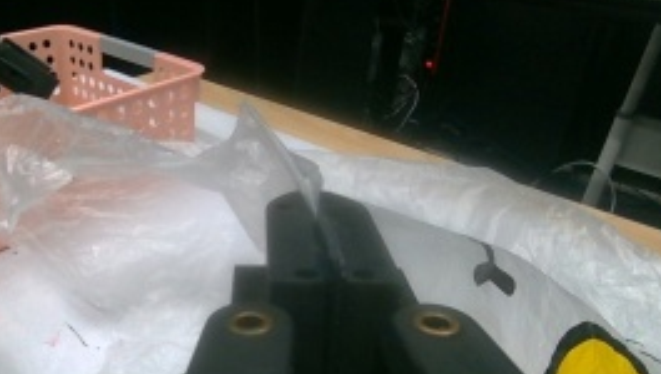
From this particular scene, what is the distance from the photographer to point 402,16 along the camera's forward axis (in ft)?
6.445

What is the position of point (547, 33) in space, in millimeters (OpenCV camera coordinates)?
(630, -448, 1706)

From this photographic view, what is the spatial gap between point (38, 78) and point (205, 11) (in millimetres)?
1228

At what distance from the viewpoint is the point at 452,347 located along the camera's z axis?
68 millimetres

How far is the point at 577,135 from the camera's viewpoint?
1689mm

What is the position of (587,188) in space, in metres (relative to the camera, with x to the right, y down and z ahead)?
(0.743, 0.007, 1.680)

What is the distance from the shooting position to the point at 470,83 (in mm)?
1948

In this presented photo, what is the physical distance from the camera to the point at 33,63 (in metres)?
0.340

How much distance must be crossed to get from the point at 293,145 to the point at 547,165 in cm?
145.7

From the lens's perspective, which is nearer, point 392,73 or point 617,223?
point 617,223

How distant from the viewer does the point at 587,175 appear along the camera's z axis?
1.691 meters

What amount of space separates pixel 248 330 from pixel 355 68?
173.5 cm

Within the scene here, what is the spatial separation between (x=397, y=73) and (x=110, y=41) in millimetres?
1597

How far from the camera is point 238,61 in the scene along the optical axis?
1.579m

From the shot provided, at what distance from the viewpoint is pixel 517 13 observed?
5.801 ft

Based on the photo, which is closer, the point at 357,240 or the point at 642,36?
the point at 357,240

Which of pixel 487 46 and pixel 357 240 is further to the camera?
pixel 487 46

